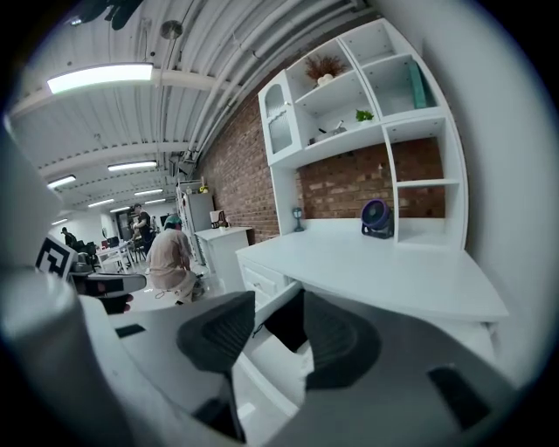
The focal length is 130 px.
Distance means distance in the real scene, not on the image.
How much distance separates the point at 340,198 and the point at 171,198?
16.734 feet

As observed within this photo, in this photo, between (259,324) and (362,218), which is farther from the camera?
(362,218)

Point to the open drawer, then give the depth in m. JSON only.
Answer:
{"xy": [278, 319], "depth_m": 0.336}

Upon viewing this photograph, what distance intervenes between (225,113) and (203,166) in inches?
63.62

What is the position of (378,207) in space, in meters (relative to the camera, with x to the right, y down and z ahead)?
(0.484, -0.091, 0.565)

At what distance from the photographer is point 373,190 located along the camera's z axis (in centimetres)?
71.5

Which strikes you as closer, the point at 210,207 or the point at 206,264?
the point at 206,264

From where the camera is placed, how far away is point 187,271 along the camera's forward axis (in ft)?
4.129

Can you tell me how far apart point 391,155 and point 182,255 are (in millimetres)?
1783

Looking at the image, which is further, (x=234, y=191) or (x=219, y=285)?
(x=234, y=191)

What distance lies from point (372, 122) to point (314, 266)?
0.628 m

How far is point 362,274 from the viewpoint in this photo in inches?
12.88

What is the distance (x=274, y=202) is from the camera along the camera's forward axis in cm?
136.4

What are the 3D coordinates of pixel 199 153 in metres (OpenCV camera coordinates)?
(-1.716, -1.541, 2.351)

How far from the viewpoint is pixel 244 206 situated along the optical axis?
1789mm

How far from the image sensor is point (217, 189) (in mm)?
2373

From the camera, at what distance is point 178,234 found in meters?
1.178

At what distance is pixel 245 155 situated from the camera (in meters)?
1.547
